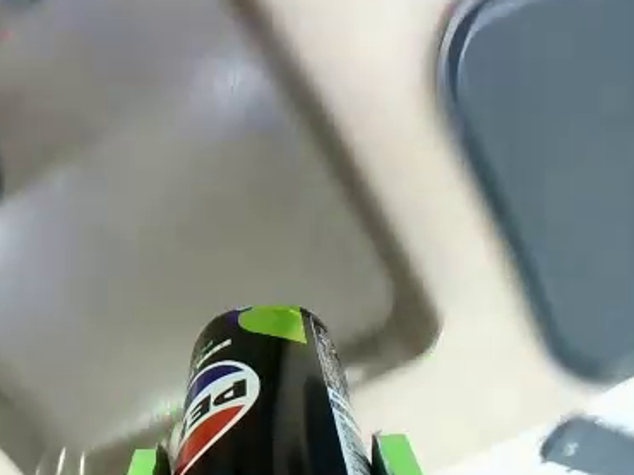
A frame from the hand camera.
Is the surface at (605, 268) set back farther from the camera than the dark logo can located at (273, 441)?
yes
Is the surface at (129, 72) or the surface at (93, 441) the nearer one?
the surface at (129, 72)
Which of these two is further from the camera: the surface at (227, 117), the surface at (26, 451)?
the surface at (26, 451)
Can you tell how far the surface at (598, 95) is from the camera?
approximately 0.308 metres
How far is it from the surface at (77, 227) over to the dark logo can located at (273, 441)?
approximately 0.238 metres
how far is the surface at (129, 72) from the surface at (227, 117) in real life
approximately 0.055 metres
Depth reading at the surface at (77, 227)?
approximately 0.321 metres
